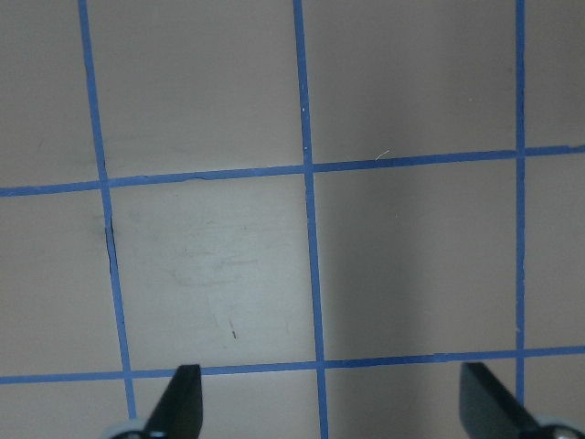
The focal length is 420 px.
**Question:** does the surface at (496, 312) exceed 89 centimetres in distance from the camera
**Answer:** no

**Question:** does the surface at (530, 183) exceed 86 centimetres in distance from the camera
**Answer:** no

**Question:** does the surface at (490, 24) exceed 20 centimetres in distance from the camera
**Answer:** yes

**Question:** does the surface at (225, 283) exceed 32 centimetres in distance from the camera
**Answer:** yes

**Question:** does the surface at (165, 156) exceed 20 centimetres in distance from the camera
**Answer:** yes

**Question:** does the surface at (111, 277) exceed 100 centimetres in distance from the camera
**Answer:** no

**Question:** Need depth of the surface at (297, 302) from the camera. Measure in cm. A rough figure will do.
**Answer:** 51 centimetres

**Question:** Estimate the real-world distance between the surface at (496, 312) and the surface at (530, 183). Measure in cm. A rough figure will do.
**Answer:** 16 centimetres

